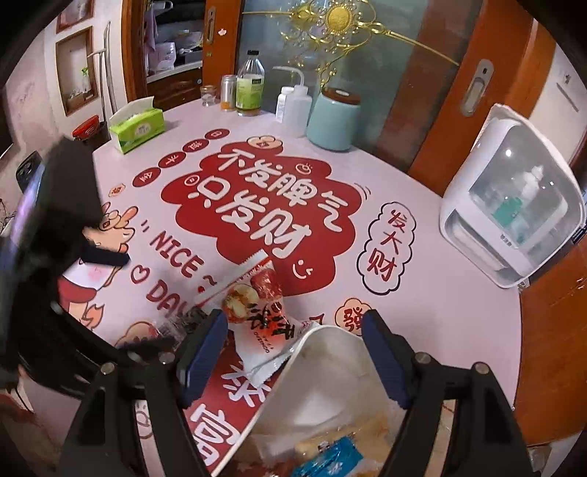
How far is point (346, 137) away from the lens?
1.452ft

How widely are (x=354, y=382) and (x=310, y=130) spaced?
0.493m

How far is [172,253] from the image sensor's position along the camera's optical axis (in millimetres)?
270

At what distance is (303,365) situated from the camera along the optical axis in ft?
0.706

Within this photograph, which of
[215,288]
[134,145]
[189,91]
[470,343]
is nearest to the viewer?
[215,288]

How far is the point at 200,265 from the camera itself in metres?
0.269

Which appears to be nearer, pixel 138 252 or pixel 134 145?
pixel 138 252

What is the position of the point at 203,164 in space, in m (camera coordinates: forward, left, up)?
(0.381, 0.172, 0.169)

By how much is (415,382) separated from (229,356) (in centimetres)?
20.0

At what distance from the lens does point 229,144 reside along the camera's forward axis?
0.431m

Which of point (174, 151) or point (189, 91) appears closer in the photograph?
point (174, 151)

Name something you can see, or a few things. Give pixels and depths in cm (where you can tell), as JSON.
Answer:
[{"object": "teal canister", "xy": [334, 117], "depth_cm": 40.1}, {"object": "green-labelled bottle", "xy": [251, 84], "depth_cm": 44.6}, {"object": "white domed appliance", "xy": [514, 206]}, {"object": "green tissue box", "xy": [138, 127], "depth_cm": 36.7}, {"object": "white squeeze bottle", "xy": [294, 99], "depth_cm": 41.3}]

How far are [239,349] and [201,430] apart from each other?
0.107 metres

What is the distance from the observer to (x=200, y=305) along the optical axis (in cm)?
21.0

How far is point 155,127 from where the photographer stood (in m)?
0.408

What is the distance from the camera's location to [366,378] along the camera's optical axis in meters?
0.211

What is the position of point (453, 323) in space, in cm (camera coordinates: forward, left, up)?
(27.3, -24.8, -11.0)

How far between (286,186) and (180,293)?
244 millimetres
